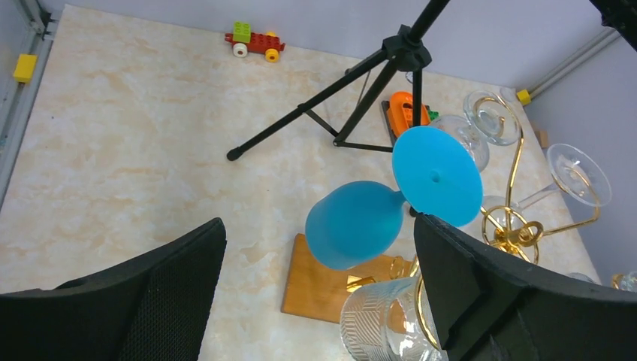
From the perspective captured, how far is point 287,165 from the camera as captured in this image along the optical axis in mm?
589

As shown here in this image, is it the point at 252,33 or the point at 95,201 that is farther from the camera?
the point at 252,33

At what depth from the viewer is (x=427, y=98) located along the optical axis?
0.803m

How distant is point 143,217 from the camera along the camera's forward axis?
1.544 feet

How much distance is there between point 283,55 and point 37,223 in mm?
519

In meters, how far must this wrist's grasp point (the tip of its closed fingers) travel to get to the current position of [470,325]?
0.073

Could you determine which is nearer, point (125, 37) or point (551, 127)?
point (125, 37)

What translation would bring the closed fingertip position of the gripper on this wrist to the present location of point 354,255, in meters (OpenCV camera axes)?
(0.029, 0.052, 0.161)

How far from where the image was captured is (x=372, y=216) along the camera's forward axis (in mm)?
291

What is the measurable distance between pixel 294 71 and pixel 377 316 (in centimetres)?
58.3

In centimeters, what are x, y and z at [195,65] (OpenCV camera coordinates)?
(-24.4, -22.0, 61.4)

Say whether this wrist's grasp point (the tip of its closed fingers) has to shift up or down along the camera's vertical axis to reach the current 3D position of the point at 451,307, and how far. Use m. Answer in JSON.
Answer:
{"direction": "down", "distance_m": 0.024}

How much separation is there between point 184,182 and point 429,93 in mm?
612

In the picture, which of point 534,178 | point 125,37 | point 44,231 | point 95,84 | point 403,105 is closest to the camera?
point 44,231

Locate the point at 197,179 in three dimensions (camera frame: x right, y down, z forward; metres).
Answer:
(-0.204, -0.002, 0.522)

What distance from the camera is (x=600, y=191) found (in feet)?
0.983

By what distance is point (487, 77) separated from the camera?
895mm

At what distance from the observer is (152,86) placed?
56.5 cm

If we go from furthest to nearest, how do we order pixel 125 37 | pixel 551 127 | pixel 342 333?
1. pixel 551 127
2. pixel 125 37
3. pixel 342 333

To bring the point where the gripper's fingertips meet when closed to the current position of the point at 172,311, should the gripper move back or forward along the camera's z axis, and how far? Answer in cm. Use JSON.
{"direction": "back", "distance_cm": 5.4}

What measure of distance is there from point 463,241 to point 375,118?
0.628 meters

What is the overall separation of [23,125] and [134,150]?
16.1 centimetres

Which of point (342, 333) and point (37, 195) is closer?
point (342, 333)

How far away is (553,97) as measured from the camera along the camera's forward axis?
920mm

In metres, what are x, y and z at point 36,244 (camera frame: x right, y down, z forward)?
(-0.372, 0.082, 0.414)

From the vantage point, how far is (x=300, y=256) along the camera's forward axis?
507 mm

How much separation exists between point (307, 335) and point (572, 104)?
91.0cm
